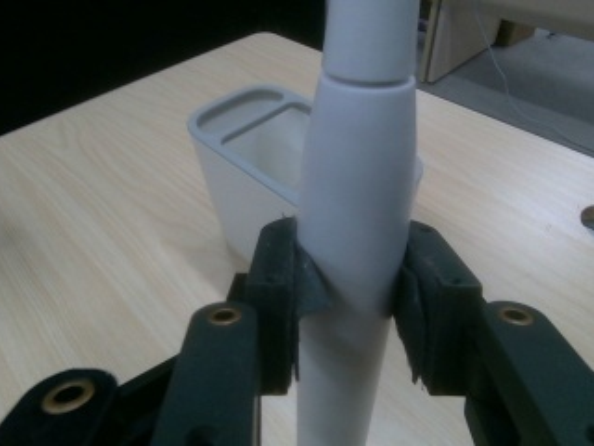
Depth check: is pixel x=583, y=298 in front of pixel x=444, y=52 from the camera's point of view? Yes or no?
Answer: Yes.
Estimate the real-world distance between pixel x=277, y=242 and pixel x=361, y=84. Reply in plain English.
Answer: roughly 38 millimetres
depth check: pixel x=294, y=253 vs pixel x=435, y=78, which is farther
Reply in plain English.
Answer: That would be pixel x=435, y=78.
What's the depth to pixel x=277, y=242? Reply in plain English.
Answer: Maybe 89 millimetres.
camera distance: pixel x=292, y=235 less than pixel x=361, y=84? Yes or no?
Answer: No.
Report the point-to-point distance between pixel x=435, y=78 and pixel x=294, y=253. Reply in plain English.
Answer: Somewhere around 1811 millimetres.
